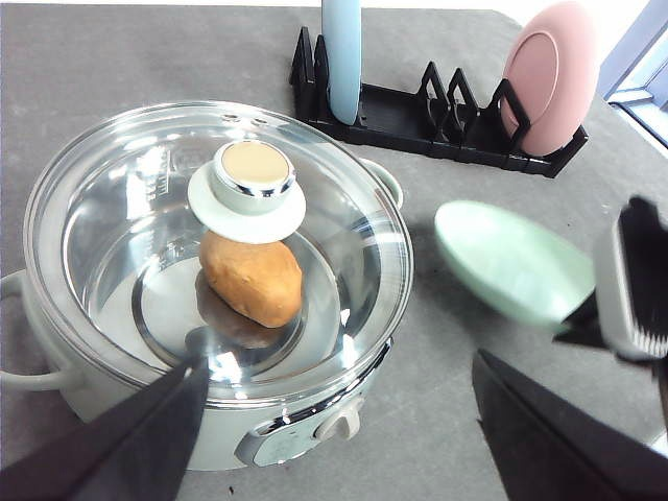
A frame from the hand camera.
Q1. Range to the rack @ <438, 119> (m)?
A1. 0.657 m.

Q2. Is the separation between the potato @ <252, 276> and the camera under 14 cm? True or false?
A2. False.

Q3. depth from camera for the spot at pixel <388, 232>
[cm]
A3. 36.3 cm.

